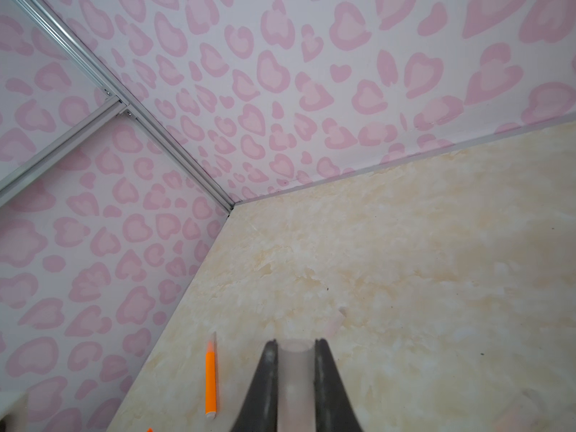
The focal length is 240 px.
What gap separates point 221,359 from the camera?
42.7cm

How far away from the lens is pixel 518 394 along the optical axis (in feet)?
0.67

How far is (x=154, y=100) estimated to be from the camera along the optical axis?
0.64m

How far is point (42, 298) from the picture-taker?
0.51m

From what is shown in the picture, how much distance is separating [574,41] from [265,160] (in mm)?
555

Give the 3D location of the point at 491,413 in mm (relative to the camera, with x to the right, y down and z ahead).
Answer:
(180, 163, 207)

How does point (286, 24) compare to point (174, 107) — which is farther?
point (174, 107)

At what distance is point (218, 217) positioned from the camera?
84.0 cm

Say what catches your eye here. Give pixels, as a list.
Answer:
- clear pen cap (294, 389)

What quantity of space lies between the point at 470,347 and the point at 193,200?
2.450 ft

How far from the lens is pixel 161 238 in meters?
0.70

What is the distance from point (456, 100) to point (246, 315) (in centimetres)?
50.6

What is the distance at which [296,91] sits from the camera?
484 millimetres

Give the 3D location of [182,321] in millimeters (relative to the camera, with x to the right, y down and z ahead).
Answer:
(-244, 229, 565)

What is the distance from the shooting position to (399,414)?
243 mm

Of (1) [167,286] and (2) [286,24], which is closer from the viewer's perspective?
(2) [286,24]

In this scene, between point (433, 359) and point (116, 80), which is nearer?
point (433, 359)

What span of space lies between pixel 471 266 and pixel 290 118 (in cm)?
41.6
